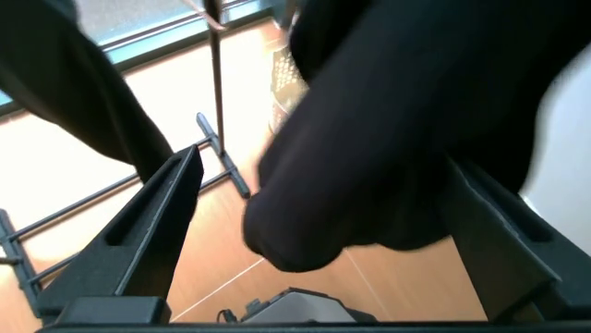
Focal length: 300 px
1. Pixel (31, 307) — depth?
[a] 1.5 ft
[b] 3.1 ft
[b] 3.1 ft
2. What distance is there between pixel (296, 85) and pixel (229, 58)?
[a] 1.2 ft
[b] 0.8 ft
[c] 0.5 ft
[a] 1.2 ft
3. What's the depth to pixel (229, 58)?
[a] 4.7 ft
[b] 14.5 ft
[c] 9.9 ft
[d] 6.8 ft
[a] 4.7 ft
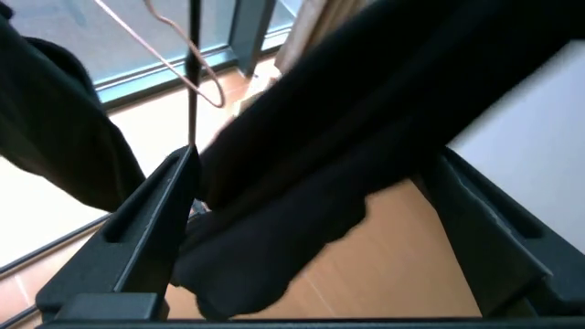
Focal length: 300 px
4. Pixel (204, 137) — depth?
[a] 4.8 ft
[b] 2.2 ft
[c] 0.5 ft
[d] 1.0 ft
[a] 4.8 ft
5. What distance is there between pixel (149, 167) and pixel (255, 88)?
[a] 3.2 ft
[b] 4.4 ft
[c] 2.3 ft
[c] 2.3 ft
6. What's the depth to pixel (255, 88)?
[a] 46.6 ft
[b] 22.5 ft
[c] 5.3 ft
[d] 10.9 ft
[c] 5.3 ft
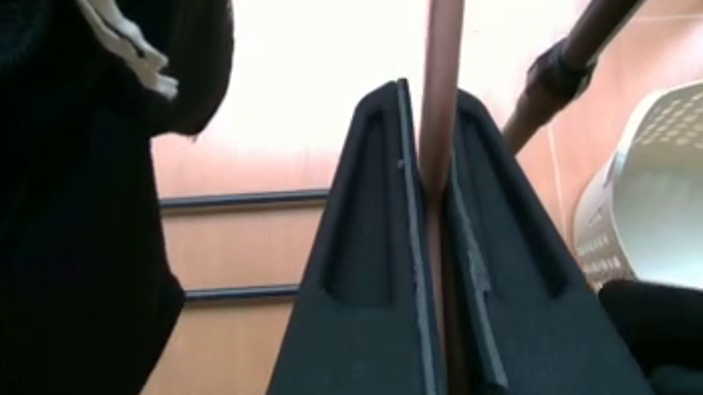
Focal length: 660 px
7. Pixel (182, 252) — depth?
[a] 4.0 ft
[b] 2.0 ft
[a] 4.0 ft
8. What distance is there between pixel (176, 391) and pixel (659, 232)?
[a] 6.1 ft
[b] 2.9 ft
[b] 2.9 ft
9. What's the depth to pixel (204, 359)?
[a] 3.9 ft
[b] 1.9 ft
[c] 16.6 ft
[d] 8.0 ft
[a] 3.9 ft
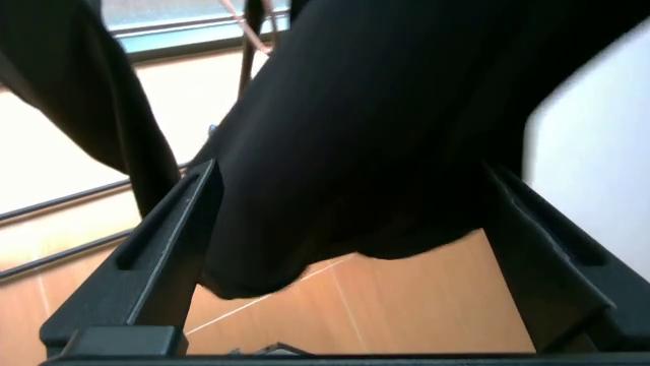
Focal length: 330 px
10. Pixel (56, 291) — depth?
[a] 6.4 ft
[b] 3.2 ft
[c] 12.9 ft
[b] 3.2 ft
11. What distance is there between pixel (56, 291) and pixel (34, 330)?
[a] 0.4 ft
[b] 0.2 ft
[c] 0.1 ft
[a] 0.4 ft
12. What's the depth to pixel (288, 343)?
[a] 3.6 ft
[b] 2.3 ft
[a] 3.6 ft
